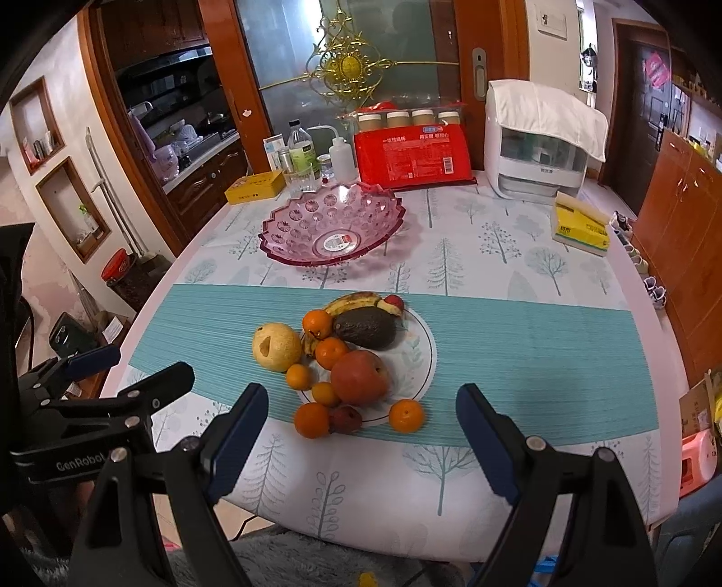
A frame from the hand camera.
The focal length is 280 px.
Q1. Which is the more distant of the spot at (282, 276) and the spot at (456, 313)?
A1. the spot at (282, 276)

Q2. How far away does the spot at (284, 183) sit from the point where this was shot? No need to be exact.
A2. around 0.76 m

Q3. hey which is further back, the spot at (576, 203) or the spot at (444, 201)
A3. the spot at (444, 201)

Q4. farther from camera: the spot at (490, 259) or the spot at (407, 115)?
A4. the spot at (407, 115)

